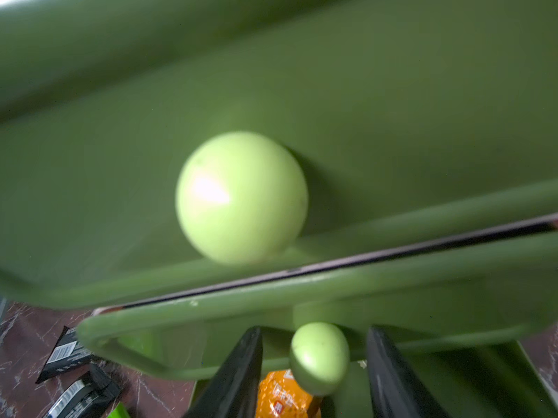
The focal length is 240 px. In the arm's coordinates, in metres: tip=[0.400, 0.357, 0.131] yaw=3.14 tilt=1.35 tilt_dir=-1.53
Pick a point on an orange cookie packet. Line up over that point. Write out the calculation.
Orange cookie packet: pixel (284, 401)
Where the gripper would land: (314, 340)
Gap right in the picture ~ -0.039 m
Gap up in the picture ~ 0.002 m
Picture right, in the arm's axes = (cos(yaw), sin(yaw)) = (cos(3.14), sin(3.14)) = (-1.000, 0.002)
Picture up, in the arm's axes = (-sin(yaw), cos(yaw)) = (-0.002, -1.000)
Move = gap right * picture right + gap up * picture up = -0.039 * (-1.000, 0.002) + 0.002 * (-0.002, -1.000) = (0.039, -0.002) m
Target = tip + move = (0.400, 0.357) + (0.039, -0.002) = (0.439, 0.355) m
Distance to move = sqrt(0.039**2 + (-0.002)**2) = 0.039 m
Already lined up (within 0.02 m)? 0.039 >= 0.02, so no
